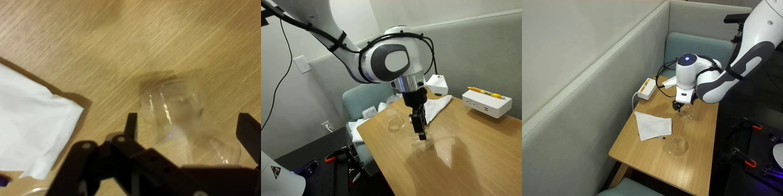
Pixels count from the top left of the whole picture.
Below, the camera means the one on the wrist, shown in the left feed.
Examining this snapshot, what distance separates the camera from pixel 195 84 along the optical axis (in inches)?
9.00

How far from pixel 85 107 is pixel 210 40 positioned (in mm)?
155

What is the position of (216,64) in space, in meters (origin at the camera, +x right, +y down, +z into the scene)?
(0.100, -0.039, 0.224)

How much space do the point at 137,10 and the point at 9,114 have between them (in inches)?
6.27

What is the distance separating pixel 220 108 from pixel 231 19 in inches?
4.13

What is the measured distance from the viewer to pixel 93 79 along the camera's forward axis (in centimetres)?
21.3

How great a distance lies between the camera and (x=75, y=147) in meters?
0.110

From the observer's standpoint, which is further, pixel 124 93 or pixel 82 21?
pixel 124 93

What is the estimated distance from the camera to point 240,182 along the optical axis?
0.081m

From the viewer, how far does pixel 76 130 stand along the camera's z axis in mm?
229

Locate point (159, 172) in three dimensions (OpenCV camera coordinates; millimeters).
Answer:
(12, 31, 83)

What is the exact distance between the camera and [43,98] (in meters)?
0.202

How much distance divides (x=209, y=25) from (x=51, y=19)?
158 mm

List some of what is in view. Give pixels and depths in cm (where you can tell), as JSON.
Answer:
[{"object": "white cloth", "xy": [20, 116], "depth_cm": 20.3}, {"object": "pen", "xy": [0, 179], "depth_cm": 22.8}, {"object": "clear cup", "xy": [172, 106]}]

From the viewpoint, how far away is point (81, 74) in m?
0.210

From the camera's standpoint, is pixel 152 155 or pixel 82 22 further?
pixel 82 22

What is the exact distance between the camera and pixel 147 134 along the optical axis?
0.788ft

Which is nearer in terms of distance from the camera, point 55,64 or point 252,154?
point 252,154
